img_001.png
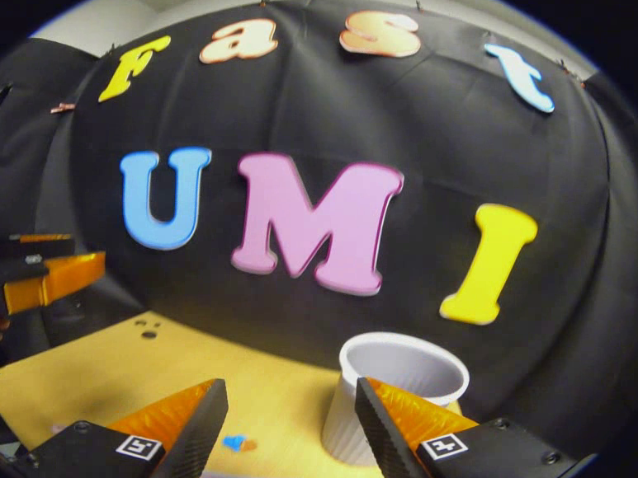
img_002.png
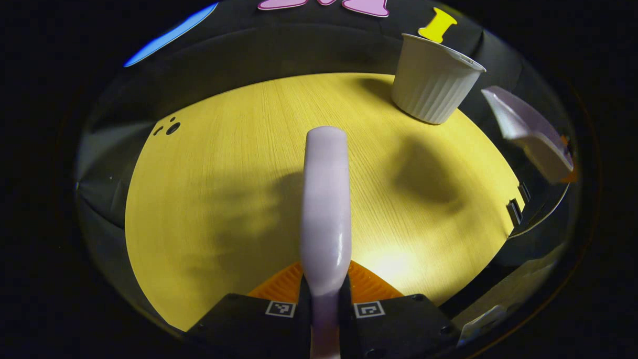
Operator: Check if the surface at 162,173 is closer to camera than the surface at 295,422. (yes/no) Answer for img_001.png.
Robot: no
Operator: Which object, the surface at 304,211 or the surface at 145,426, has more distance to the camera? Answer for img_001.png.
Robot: surface at 304,211
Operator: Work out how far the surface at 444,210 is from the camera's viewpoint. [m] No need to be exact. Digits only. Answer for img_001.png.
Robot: 0.52
